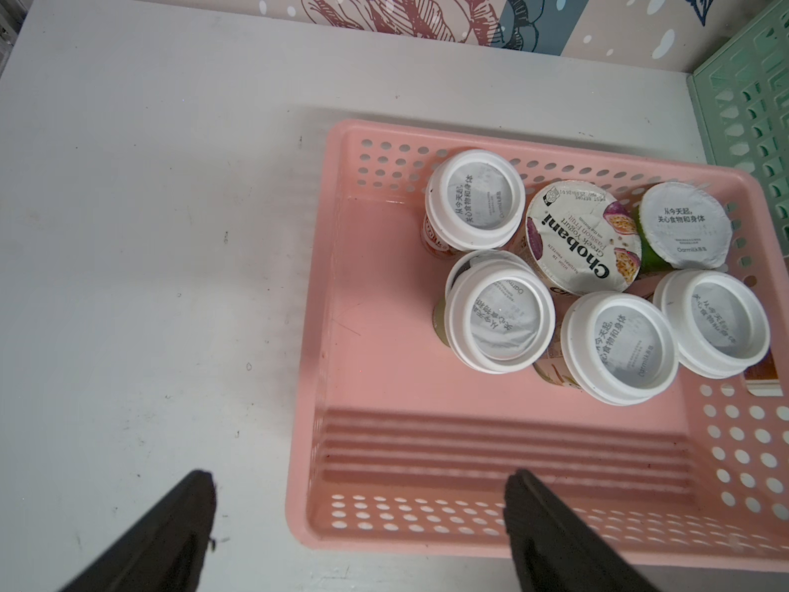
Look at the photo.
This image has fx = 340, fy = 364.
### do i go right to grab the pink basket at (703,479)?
Yes

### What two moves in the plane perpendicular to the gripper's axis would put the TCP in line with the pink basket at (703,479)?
27.6 centimeters to the right / 16.0 centimeters down

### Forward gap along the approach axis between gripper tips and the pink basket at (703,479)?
Around 11.5 centimeters

